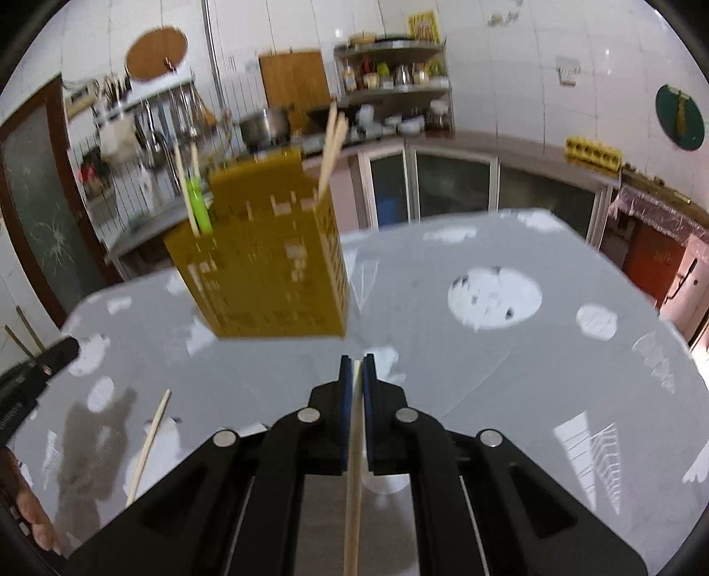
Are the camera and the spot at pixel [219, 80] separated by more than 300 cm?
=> Nope.
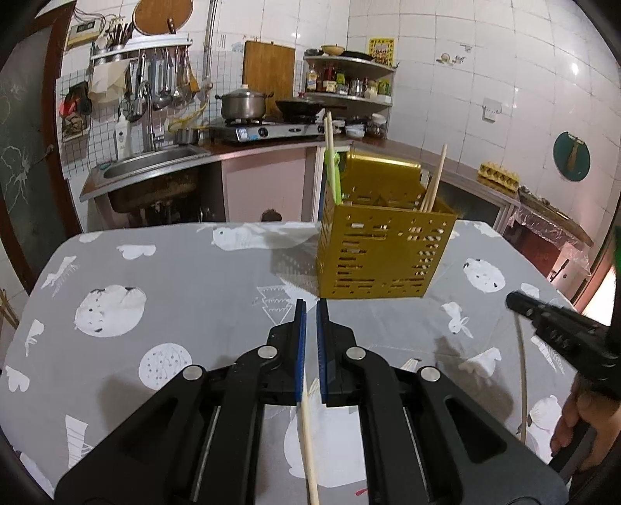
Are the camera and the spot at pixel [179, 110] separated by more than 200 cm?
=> Nope.
